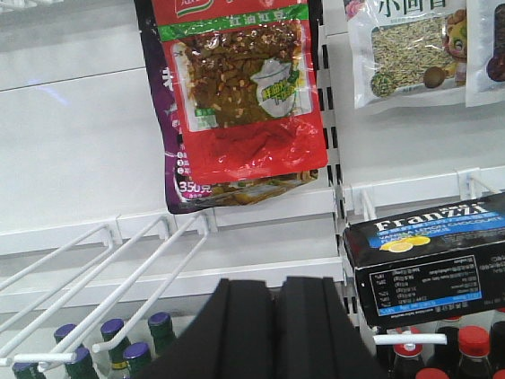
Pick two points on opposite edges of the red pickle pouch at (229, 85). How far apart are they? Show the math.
Actual size ≈ 14.0 cm
Edges: (175, 93), (313, 75)
Size in pixels = √((313 − 175)² + (93 − 75)²) = 139 px
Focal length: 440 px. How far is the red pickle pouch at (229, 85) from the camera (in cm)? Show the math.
Depth = focal length × actual size / size in pixels = 440 × 14.0 / 139 = 44.3 cm
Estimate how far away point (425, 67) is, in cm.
45.7
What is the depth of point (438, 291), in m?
0.229
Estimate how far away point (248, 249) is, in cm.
60.1
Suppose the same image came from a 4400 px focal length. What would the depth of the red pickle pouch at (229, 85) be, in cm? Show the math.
Depth = focal length × actual size / size in pixels = 4400 × 14.0 / 139 = 443.2 cm
